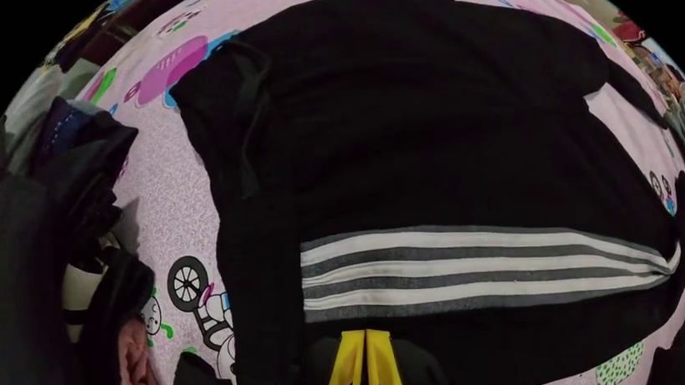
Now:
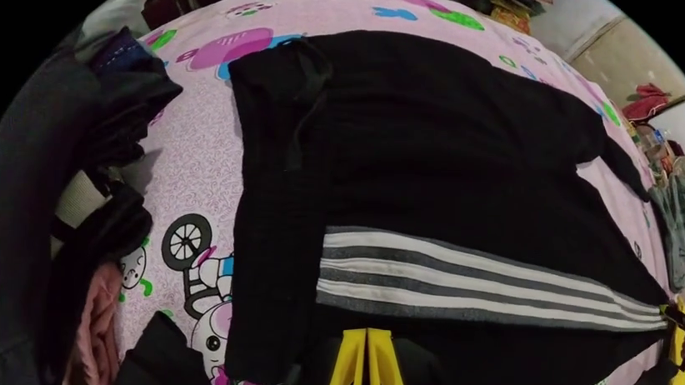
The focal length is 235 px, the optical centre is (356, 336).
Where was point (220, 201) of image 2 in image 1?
[204, 238]
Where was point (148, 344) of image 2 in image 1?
[181, 383]
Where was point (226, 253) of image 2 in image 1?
[223, 289]
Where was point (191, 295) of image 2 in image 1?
[206, 331]
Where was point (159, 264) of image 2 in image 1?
[171, 309]
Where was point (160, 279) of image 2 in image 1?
[176, 322]
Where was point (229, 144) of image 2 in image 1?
[196, 176]
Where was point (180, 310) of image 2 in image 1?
[201, 345]
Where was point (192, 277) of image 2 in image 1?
[202, 315]
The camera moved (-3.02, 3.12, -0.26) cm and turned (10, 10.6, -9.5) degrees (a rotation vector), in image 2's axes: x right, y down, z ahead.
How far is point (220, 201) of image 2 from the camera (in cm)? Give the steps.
Match in image 1: (204, 238)
Lens distortion: too large to triangulate
Depth: about 14.6 cm
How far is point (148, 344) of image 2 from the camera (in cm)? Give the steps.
Match in image 1: (181, 383)
Lens distortion: too large to triangulate
Depth: about 12.7 cm
